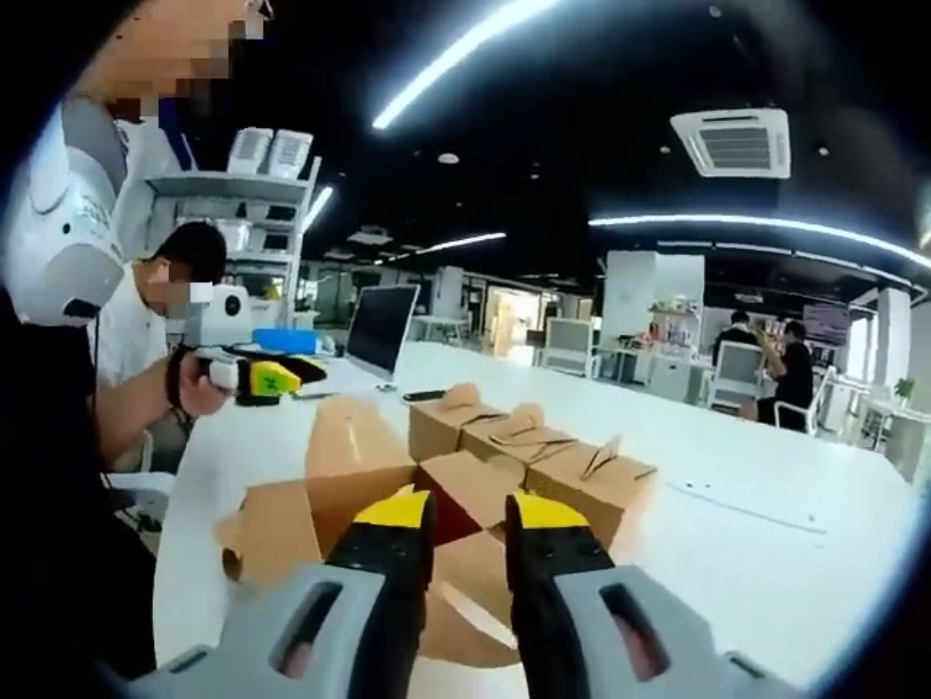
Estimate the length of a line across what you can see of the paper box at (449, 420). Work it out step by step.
Physical size ≈ 10.9 cm
Endpoints: (409, 438), (486, 405)
Size in pixels = √((486 − 409)² + (438 − 405)²) = 84 px
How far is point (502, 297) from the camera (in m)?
5.188
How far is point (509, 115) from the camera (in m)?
1.989
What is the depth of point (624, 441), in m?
0.511
